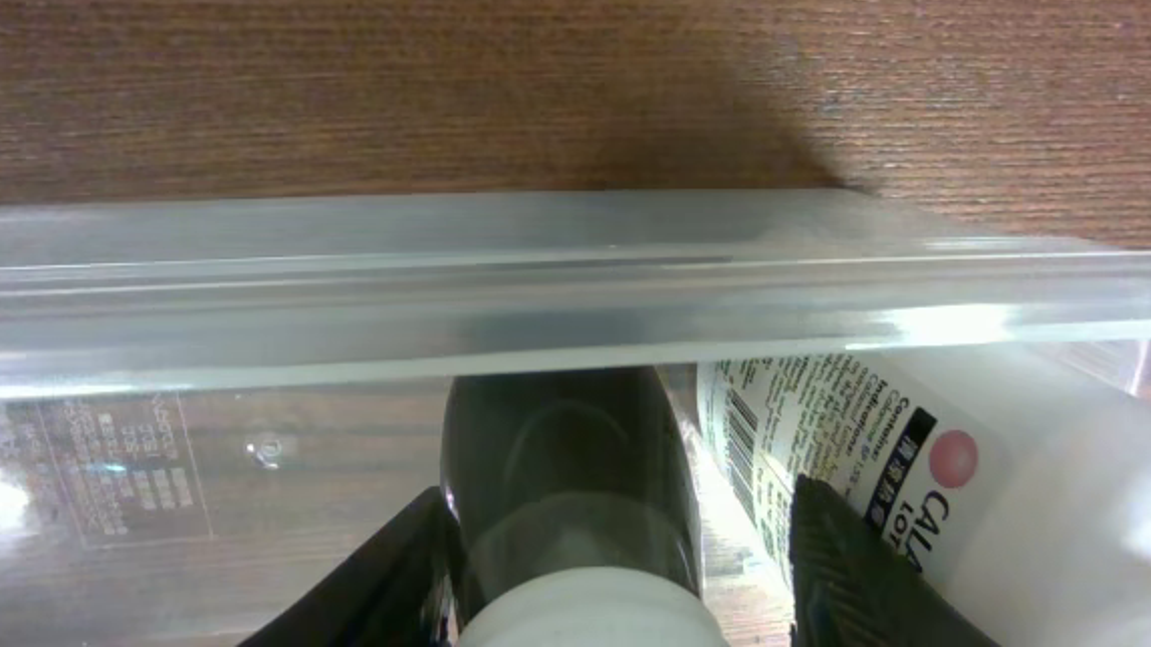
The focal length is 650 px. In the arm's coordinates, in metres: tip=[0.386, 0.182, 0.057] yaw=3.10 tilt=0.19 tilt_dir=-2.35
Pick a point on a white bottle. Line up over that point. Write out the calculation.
White bottle: at (1057, 505)
Where the gripper would land: (565, 349)
Offset right in the image ~ 0.041 m
Offset up in the image ~ 0.023 m, ignoring height (the point only appears below the landing spot because of the viewpoint)
Image right, in the arm's axes = (cos(yaw), sin(yaw)) = (cos(3.10), sin(3.10)) = (-0.999, 0.042)
Image up, in the arm's axes = (-sin(yaw), cos(yaw)) = (-0.042, -0.999)
Move = offset right * image right + offset up * image up = 0.041 * (-0.999, 0.042) + 0.023 * (-0.042, -0.999) = (-0.042, -0.021) m
Target = tip + move = (0.386, 0.182) + (-0.042, -0.021) = (0.344, 0.161) m
Distance to move = sqrt((-0.042)**2 + (-0.021)**2) = 0.047 m
Lined up before moving (within 0.02 m)? 0.047 >= 0.02, so no
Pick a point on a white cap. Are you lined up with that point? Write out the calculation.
White cap: at (597, 605)
Where the gripper would land: (565, 349)
Offset right in the image ~ -0.003 m
Offset up in the image ~ 0.011 m, ignoring height (the point only appears below the landing spot because of the viewpoint)
Image right, in the arm's axes = (cos(yaw), sin(yaw)) = (cos(3.10), sin(3.10)) = (-0.999, 0.042)
Image up, in the arm's axes = (-sin(yaw), cos(yaw)) = (-0.042, -0.999)
Move = offset right * image right + offset up * image up = -0.003 * (-0.999, 0.042) + 0.011 * (-0.042, -0.999) = (0.003, -0.011) m
Target = tip + move = (0.386, 0.182) + (0.003, -0.011) = (0.389, 0.171) m
Distance to move = sqrt(0.003**2 + (-0.011)**2) = 0.011 m
Lined up (within 0.02 m)? 0.011 < 0.02, so yes
